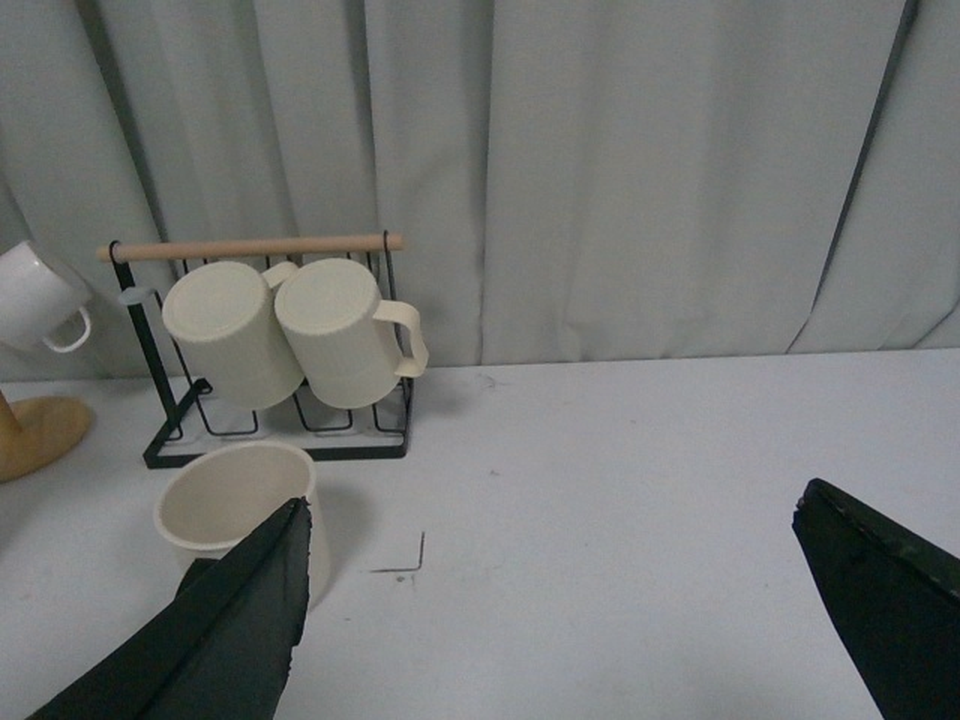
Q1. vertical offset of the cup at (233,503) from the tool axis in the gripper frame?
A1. down 213 mm

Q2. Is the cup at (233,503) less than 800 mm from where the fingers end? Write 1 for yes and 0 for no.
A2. 1

